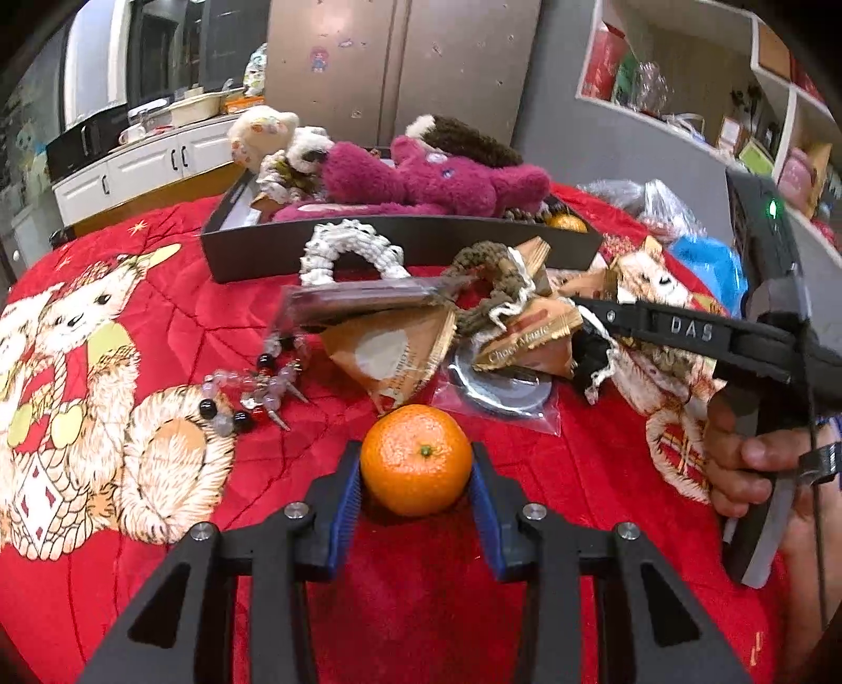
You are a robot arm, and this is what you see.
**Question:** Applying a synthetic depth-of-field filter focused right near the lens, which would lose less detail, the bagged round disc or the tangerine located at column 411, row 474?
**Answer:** The tangerine.

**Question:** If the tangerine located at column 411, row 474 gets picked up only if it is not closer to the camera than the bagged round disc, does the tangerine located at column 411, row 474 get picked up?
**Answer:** No.

